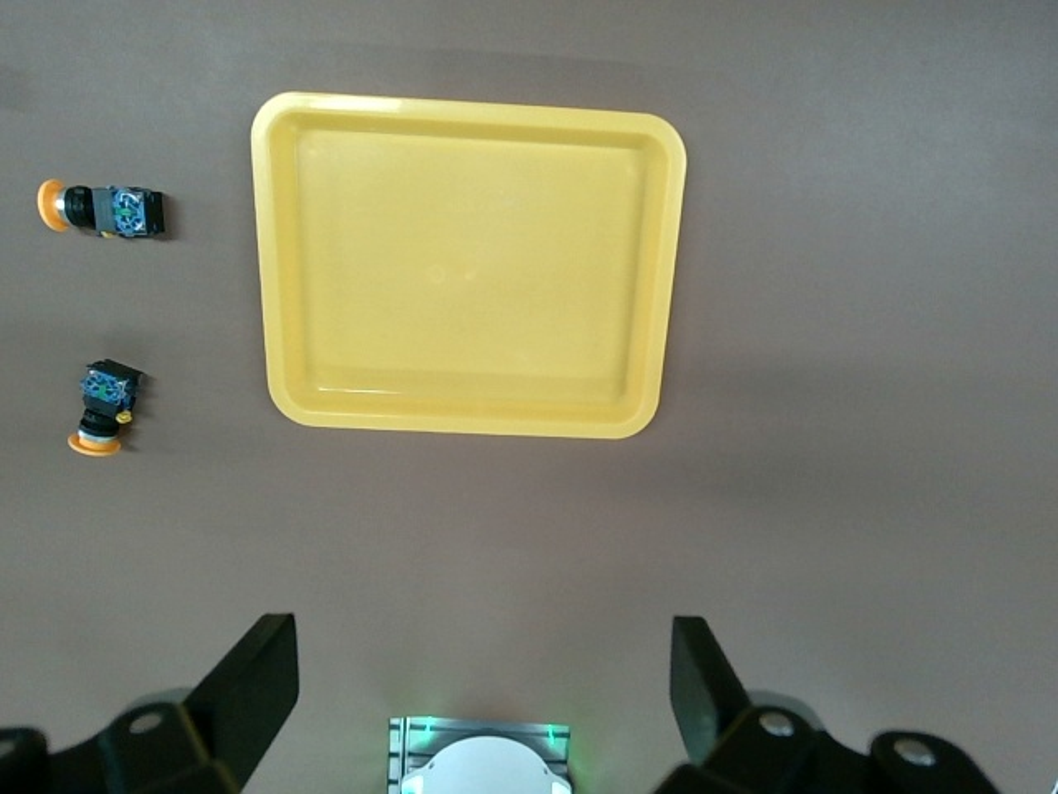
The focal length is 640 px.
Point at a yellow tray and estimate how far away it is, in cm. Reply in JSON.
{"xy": [463, 110], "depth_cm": 47.7}
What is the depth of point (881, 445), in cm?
59.8
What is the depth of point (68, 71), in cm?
48.8
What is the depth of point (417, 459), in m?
0.589
